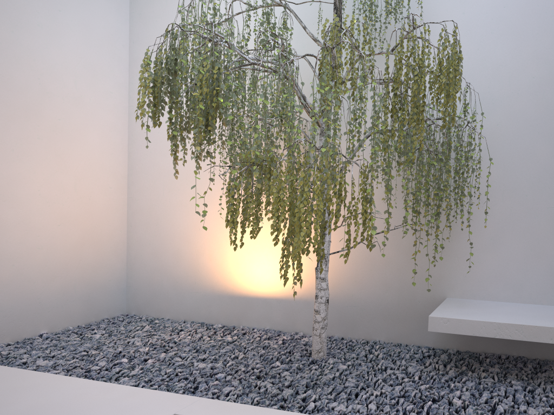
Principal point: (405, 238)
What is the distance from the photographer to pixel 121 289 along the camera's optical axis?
175 inches

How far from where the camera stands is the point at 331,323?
392 cm

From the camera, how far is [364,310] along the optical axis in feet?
12.6

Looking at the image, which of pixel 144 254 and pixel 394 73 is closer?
pixel 394 73

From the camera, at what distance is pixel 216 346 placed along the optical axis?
355cm

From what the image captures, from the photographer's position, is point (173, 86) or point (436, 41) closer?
point (173, 86)

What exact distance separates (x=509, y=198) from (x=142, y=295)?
359cm

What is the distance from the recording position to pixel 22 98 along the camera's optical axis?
3486mm

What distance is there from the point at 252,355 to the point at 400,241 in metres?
1.42

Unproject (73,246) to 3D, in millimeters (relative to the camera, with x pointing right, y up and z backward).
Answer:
(-2876, -69, -3945)

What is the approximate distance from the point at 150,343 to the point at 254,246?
1.11 meters

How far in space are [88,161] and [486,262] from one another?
3595mm

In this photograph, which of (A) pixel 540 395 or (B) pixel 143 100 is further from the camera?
(A) pixel 540 395

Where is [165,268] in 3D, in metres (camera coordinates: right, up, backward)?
(-2.29, -0.29, -4.36)

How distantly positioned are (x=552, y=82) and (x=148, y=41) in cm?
372

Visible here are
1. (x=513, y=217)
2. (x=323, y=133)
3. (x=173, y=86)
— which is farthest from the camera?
(x=513, y=217)

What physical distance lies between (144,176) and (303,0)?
7.26 ft

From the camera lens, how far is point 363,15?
372cm

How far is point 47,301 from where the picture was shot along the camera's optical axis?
3.76m

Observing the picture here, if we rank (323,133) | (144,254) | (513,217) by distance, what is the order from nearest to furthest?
(323,133), (513,217), (144,254)

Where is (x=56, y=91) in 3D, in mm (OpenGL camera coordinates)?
(-2877, 1207, -3725)

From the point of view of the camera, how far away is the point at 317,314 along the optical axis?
3295mm

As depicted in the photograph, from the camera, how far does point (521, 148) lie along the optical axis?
3.44 metres
